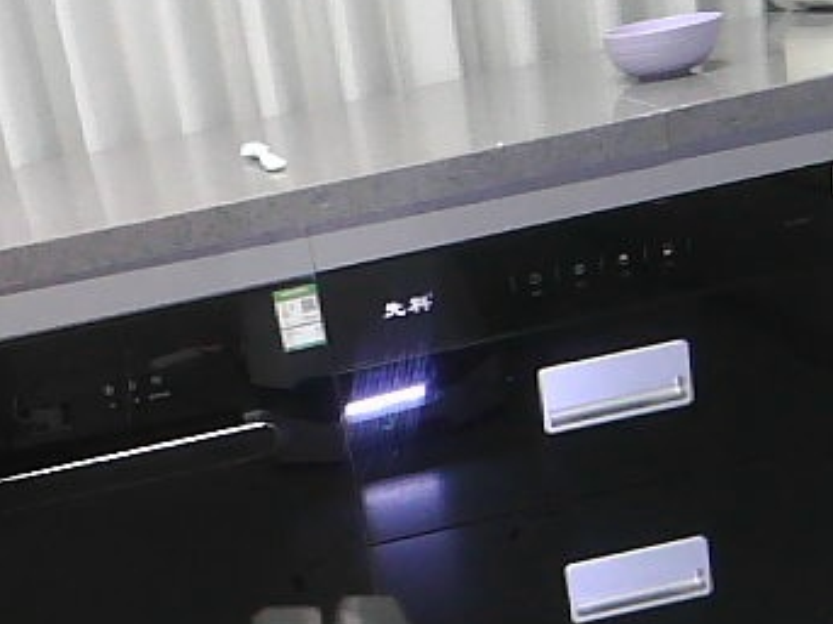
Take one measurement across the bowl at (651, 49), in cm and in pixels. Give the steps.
True span ≈ 11.2 cm
Edges: (611, 56), (714, 39)
Span in pixels = √((714 - 611)² + (56 - 39)²) = 104 px
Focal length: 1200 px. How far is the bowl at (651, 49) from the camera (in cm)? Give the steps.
Depth = focal length × true span / span in pixels = 1200 × 11.2 / 104 = 129.2 cm
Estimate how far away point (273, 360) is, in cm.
125.4
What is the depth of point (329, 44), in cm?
180.5
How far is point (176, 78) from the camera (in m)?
1.773
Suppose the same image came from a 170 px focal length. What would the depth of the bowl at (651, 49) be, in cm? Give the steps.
Depth = focal length × true span / span in pixels = 170 × 11.2 / 104 = 18.3 cm
